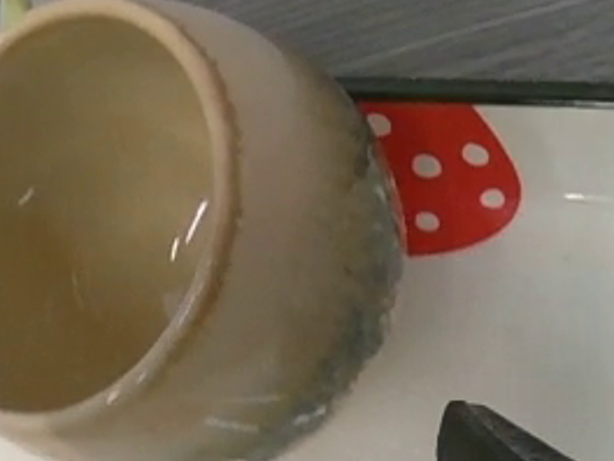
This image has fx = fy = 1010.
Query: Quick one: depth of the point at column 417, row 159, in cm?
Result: Approximately 25.2 centimetres
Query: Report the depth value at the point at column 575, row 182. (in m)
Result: Approximately 0.233 metres
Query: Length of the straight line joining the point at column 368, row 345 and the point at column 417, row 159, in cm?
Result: Approximately 6.4 centimetres
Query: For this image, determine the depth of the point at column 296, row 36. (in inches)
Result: Approximately 11.3 inches
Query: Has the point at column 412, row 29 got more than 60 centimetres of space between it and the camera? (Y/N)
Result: N
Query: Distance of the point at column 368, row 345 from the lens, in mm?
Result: Approximately 204 millimetres
